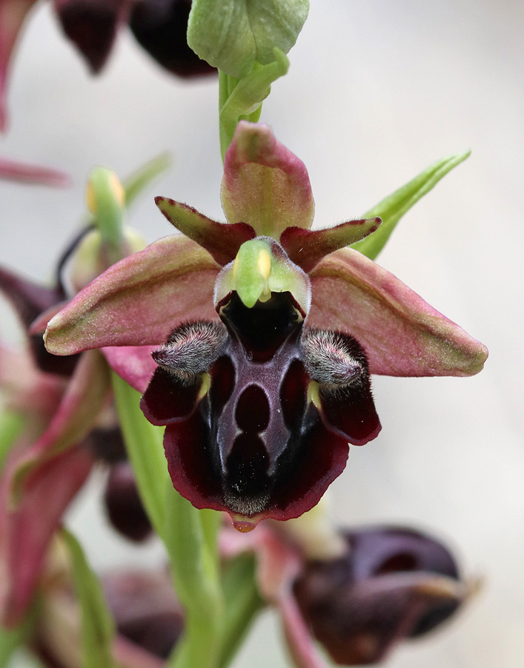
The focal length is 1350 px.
**Question:** In this photo, does the flower labellum at pixel 259,395 lie less than 7in from the point the shot was taken from?
[1] No [2] Yes
**Answer:** 2

**Question:** In this photo, does the pink petal at pixel 390,320 lie less than 2in from the point the shot was taken from?
[1] No [2] Yes
**Answer:** 1

**Question:** In this photo, does the spot at 262,381 lie less than 4in from the point the shot was taken from?
[1] Yes [2] No
**Answer:** 1

**Question:** In this photo, does the spot at 208,327 lie less than 1.9in from the point the shot was taken from?
[1] Yes [2] No
**Answer:** 2

